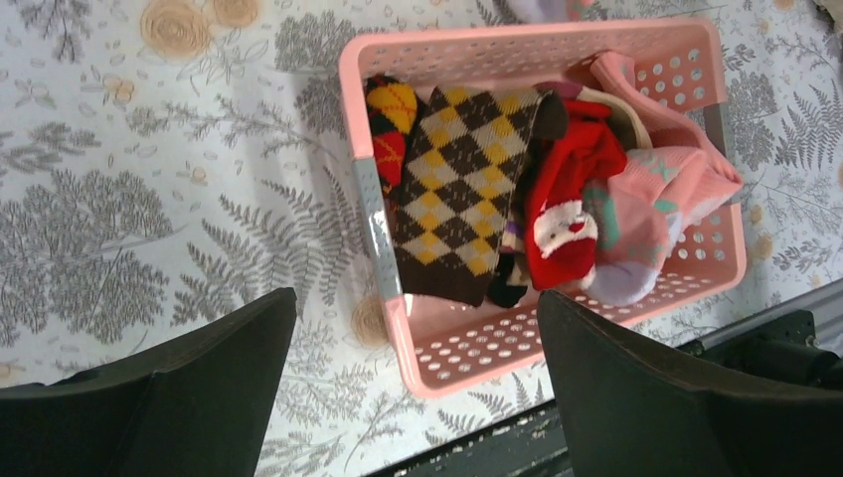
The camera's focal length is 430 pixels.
(1) One statement says the pink sock @ (671, 128) is right of the image centre; another says it is left. Which should be accepted, the first or the second?
Solution: the first
(2) To bring the pink sock @ (671, 128) within the gripper's grasp, should the gripper travel toward the camera image's left side?
Solution: no
